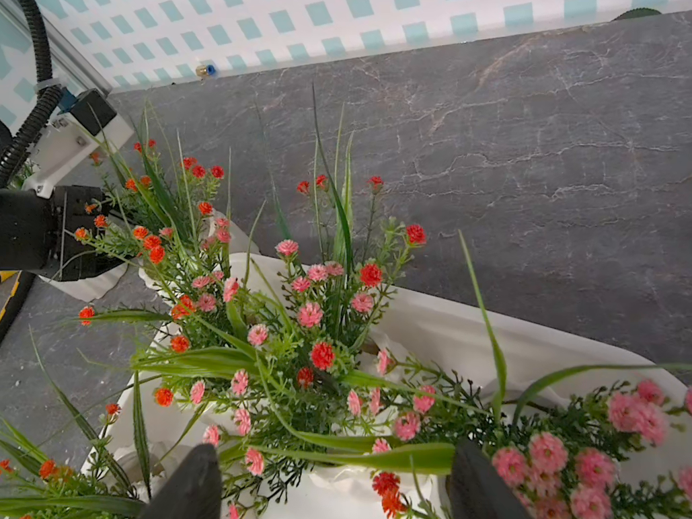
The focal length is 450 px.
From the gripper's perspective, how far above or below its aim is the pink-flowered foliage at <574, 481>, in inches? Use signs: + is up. -1.4
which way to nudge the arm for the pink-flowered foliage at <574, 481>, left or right right
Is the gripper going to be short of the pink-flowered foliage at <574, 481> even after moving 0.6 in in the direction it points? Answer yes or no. Yes
